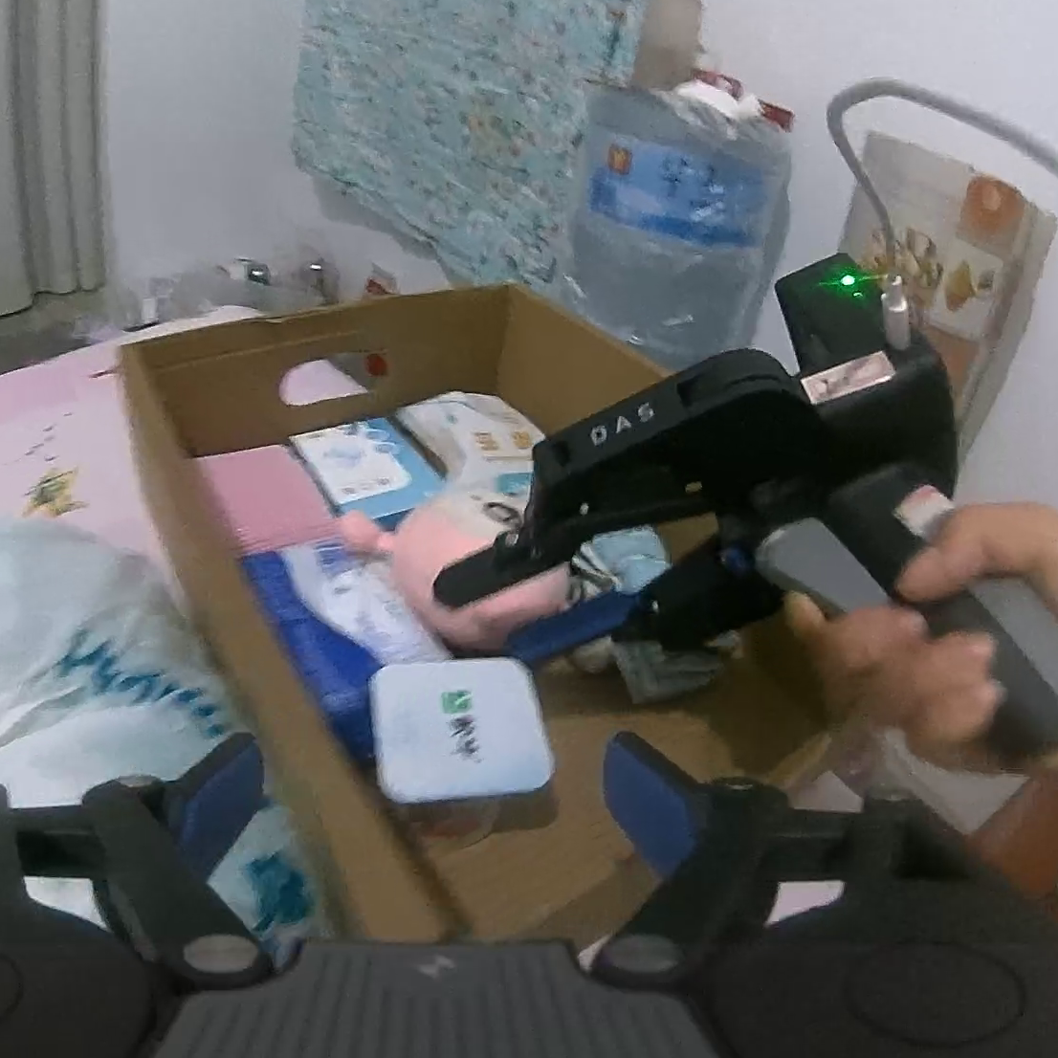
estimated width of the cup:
6.3 centimetres.
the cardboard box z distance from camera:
25.2 centimetres.
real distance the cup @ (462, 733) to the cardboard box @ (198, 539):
12.0 centimetres.
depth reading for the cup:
25.9 centimetres.
